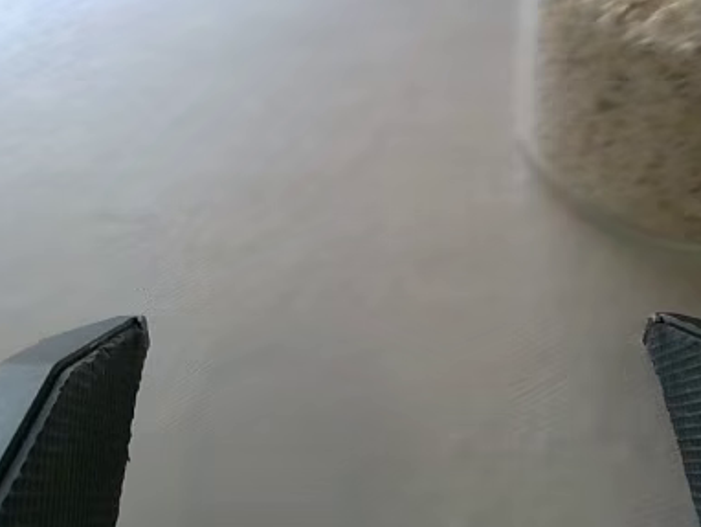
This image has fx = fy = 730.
Out of point (386, 447) and point (2, 283), the one further from the camera is point (2, 283).
Out of point (300, 379) and point (8, 516), the one further from the camera is point (300, 379).
The photo places point (672, 358) at a depth of ten centimetres.
Point (643, 169) and point (2, 283) are eleven centimetres apart.
